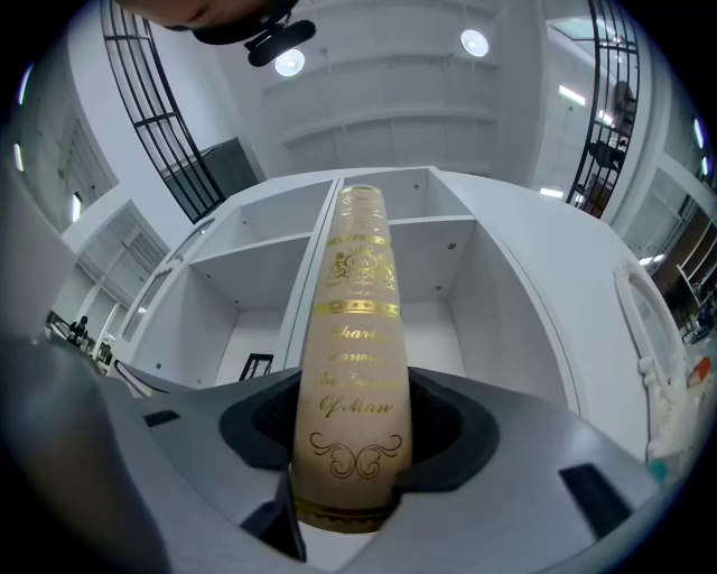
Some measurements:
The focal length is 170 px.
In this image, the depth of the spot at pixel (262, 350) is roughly 41.8cm.
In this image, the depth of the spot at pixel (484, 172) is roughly 307.2cm.
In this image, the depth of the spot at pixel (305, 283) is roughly 22.0cm.
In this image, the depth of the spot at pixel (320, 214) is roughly 33.5cm.
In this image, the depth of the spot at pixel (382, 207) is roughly 12.3cm.
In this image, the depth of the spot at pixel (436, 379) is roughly 6.5cm.
